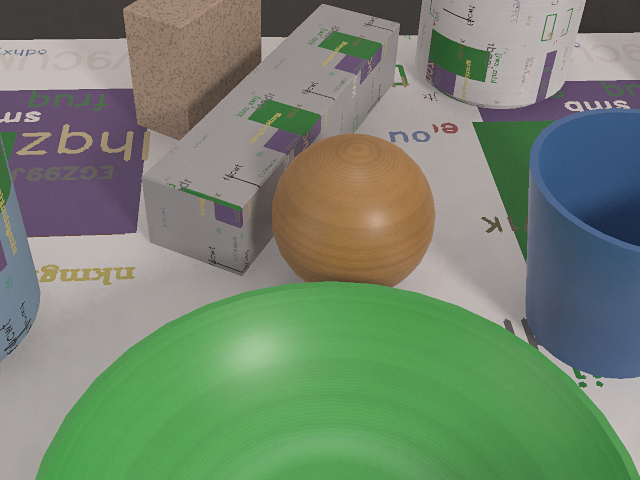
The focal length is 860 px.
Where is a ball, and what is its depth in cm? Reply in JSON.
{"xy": [353, 212], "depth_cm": 31.9}
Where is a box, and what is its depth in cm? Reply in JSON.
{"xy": [264, 134], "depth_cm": 38.4}
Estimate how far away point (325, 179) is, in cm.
32.4
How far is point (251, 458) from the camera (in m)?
0.299
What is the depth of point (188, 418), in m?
0.295
